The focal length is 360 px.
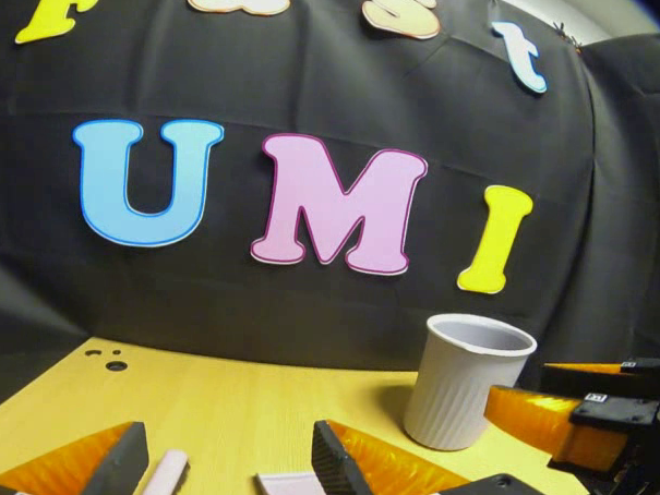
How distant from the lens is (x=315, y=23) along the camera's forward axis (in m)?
0.558

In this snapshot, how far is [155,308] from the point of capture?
2.155 feet

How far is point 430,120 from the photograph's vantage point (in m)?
0.651

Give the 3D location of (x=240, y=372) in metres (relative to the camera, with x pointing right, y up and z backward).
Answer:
(-0.179, -0.303, -0.682)

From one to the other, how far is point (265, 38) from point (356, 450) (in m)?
0.708

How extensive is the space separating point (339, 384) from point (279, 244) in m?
0.357

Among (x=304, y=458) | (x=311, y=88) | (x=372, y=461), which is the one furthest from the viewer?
(x=311, y=88)

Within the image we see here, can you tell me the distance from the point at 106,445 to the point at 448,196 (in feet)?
2.341

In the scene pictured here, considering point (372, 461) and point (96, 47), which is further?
point (96, 47)

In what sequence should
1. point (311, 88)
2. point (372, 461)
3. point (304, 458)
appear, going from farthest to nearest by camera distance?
point (311, 88), point (304, 458), point (372, 461)

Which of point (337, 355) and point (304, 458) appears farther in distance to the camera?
point (337, 355)

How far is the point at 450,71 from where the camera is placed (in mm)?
625

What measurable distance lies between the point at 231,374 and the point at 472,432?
49.7cm

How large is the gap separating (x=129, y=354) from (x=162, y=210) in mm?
384

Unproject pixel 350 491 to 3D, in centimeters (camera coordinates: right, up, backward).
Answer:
(1.4, -8.6, -8.7)

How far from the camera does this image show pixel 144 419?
437mm

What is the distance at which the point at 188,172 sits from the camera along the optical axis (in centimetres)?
59.6

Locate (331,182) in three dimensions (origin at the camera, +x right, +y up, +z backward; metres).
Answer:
(0.006, 0.137, -0.647)

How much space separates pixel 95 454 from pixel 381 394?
67.2 cm

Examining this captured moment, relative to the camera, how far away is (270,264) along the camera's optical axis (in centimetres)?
67.0

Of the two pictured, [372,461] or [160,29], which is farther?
[160,29]

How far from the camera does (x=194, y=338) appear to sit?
27.08 inches

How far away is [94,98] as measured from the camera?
1.696ft
